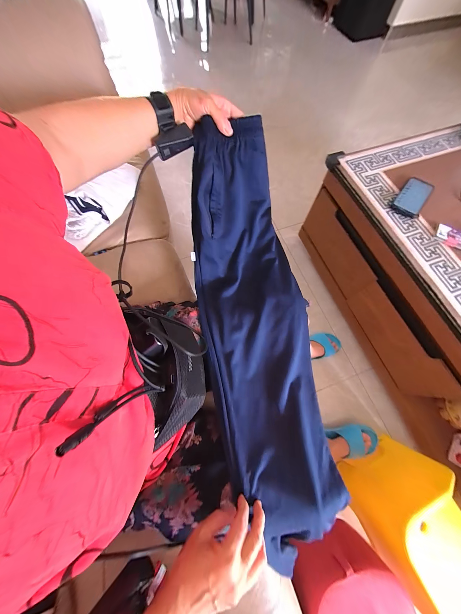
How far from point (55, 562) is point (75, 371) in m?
0.155

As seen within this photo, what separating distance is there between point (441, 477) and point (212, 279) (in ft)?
2.517

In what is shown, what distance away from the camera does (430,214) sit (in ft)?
1.833

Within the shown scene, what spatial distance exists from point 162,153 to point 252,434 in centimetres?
55.7

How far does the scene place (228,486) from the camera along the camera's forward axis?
333 mm

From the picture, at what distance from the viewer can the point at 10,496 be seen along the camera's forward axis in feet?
0.455

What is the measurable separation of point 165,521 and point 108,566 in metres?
0.150

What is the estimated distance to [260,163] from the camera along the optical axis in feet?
1.337

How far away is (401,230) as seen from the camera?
559 mm

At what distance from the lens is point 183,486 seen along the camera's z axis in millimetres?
325

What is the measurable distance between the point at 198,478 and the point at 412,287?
0.735 m

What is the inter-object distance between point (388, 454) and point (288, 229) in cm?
102.8

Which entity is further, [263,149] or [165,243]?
[165,243]

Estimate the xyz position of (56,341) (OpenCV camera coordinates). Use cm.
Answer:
(-15.4, 3.1, 17.1)

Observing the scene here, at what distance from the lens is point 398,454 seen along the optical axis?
0.609 metres

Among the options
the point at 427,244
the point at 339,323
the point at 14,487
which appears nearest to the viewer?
the point at 14,487

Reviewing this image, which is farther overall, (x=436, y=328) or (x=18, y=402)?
(x=436, y=328)

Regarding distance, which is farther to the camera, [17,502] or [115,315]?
[115,315]

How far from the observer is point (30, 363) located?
15.6cm

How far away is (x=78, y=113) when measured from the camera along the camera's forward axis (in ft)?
0.889

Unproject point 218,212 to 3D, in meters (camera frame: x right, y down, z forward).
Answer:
(-0.027, -0.210, 0.431)

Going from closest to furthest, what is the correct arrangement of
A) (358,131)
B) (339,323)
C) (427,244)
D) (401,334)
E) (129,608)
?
1. (129,608)
2. (427,244)
3. (401,334)
4. (339,323)
5. (358,131)

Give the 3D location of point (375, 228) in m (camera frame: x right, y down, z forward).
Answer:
(0.438, -0.238, 0.587)
